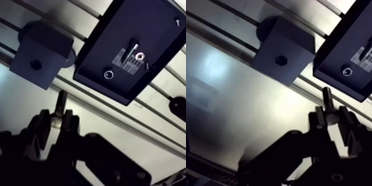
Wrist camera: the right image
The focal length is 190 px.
Could a parallel gripper set to 30 millimetres close around the blue-grey square block located at <294, 41>?
no
Depth of the blue-grey square block located at <294, 41> from the viewer?
266 millimetres
